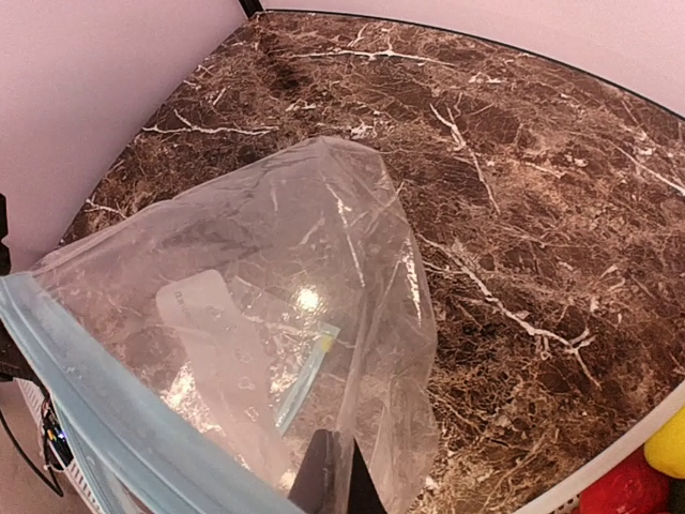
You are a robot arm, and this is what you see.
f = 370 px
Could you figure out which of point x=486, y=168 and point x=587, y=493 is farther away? point x=486, y=168
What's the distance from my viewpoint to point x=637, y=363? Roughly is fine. around 25 cm
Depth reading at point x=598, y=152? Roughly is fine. around 34 cm
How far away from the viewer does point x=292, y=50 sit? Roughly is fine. around 54 cm
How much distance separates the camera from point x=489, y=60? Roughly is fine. around 43 cm
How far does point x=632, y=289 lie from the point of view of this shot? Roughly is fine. around 27 cm
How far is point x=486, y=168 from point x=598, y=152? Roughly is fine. around 15 cm
